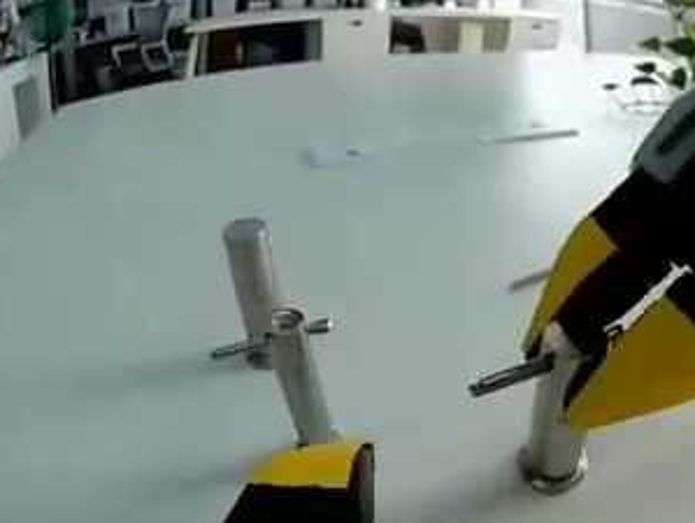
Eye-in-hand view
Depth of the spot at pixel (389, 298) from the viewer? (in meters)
0.26 m.
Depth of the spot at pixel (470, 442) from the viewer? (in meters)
0.18 m.
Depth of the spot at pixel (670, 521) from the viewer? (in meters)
0.13 m.
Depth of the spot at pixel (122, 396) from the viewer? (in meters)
0.21 m.
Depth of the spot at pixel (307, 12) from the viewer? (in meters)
2.97 m.
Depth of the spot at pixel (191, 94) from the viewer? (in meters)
0.78 m.
